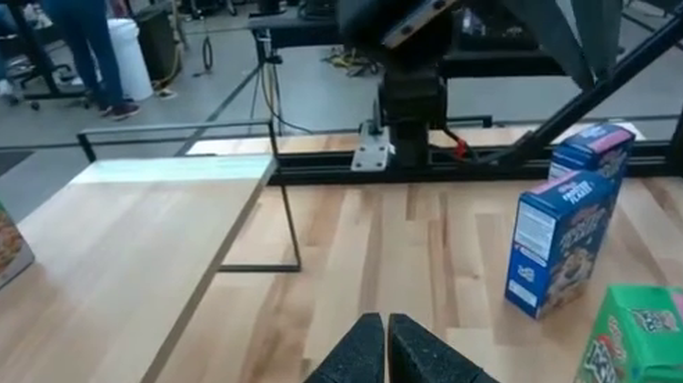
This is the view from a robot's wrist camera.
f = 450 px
Length of the blue box at pixel x=564, y=214 (longest side)? Round it. Spell it out.
=> five inches
Distance, the green cereal box at pixel x=653, y=380 to the blue box at pixel x=564, y=214? Round it. Spell it out.
=> six inches
